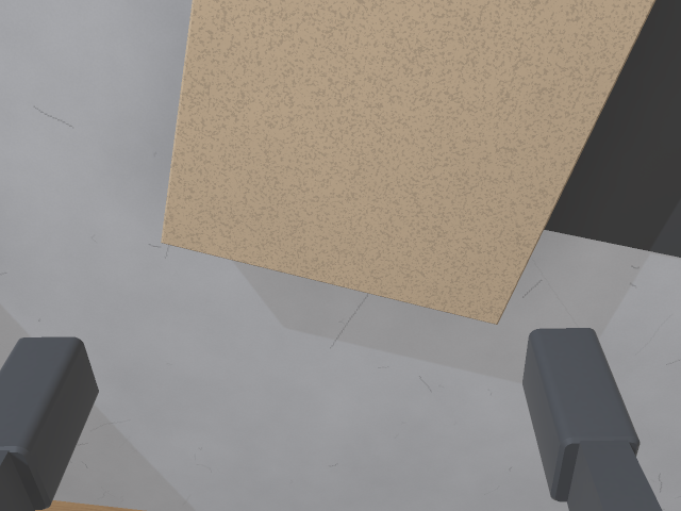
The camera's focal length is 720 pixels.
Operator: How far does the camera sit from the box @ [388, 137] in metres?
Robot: 0.245 m
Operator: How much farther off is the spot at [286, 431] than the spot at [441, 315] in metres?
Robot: 0.051 m
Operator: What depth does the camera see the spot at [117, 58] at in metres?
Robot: 0.273 m
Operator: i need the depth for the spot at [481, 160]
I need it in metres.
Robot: 0.247 m
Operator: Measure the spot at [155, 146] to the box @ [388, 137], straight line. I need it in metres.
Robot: 0.102 m
